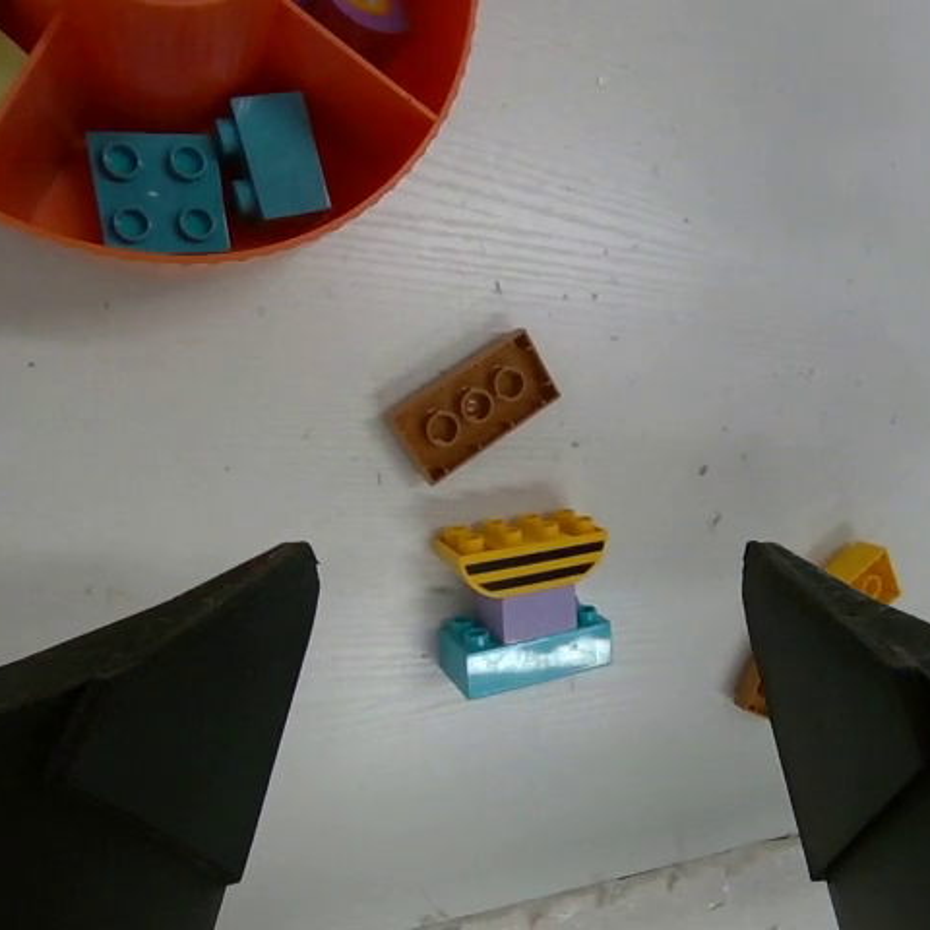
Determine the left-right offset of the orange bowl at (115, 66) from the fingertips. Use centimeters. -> My estimate is 9.2 centimeters to the left.
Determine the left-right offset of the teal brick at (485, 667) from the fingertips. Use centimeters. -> My estimate is 2.0 centimeters to the left.
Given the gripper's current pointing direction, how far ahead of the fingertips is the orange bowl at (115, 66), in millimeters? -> 95 millimeters ahead.
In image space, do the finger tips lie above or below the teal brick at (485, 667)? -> The finger tips appear above the teal brick at (485, 667) in the picture.
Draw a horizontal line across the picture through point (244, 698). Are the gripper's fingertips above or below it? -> The gripper's fingertips appear above point (244, 698) in the picture.
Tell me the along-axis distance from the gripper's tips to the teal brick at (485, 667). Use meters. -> Roughly 0.043 meters.
